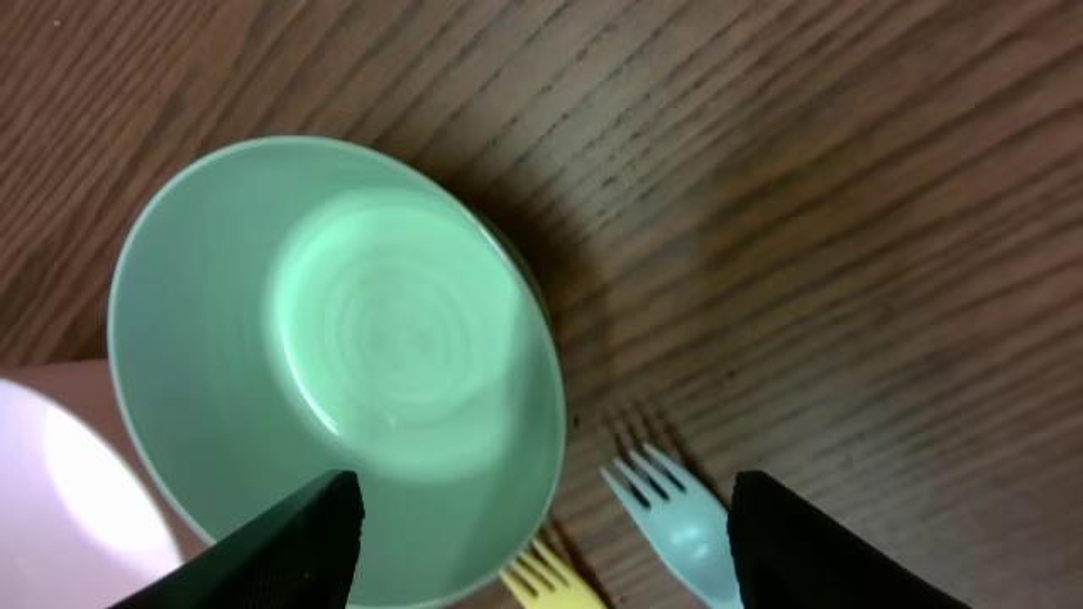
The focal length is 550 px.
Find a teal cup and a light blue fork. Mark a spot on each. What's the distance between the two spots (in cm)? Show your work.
Teal cup: pixel (332, 339), depth ≈ 17.6 cm
Light blue fork: pixel (682, 518), depth ≈ 16.0 cm
Gap in the image plane ≈ 12.0 cm
Depth gap = 17.6 - 16.0 = 1.6 cm
Total distance = sqrt(gap in the image plane^2 + depth gap^2) = sqrt(12.0^2 + 1.6^2) = 12.1 cm
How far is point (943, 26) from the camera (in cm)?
12.4
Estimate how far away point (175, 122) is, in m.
0.17
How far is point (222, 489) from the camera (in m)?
0.16
